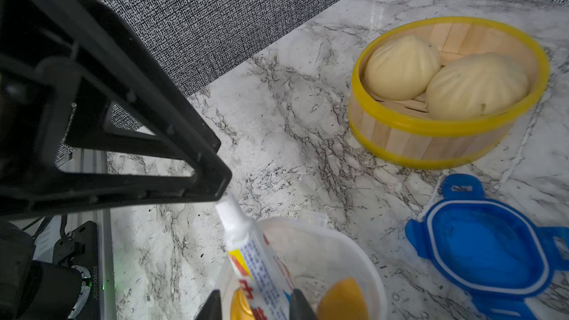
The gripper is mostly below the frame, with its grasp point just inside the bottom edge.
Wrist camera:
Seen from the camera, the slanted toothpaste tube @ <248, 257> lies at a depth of 10 centimeters.
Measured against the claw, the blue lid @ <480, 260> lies right.
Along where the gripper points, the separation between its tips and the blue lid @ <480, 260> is 8 centimeters.
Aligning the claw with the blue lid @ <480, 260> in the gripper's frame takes 20 centimeters right and 6 centimeters down.
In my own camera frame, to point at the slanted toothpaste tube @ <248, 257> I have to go up.
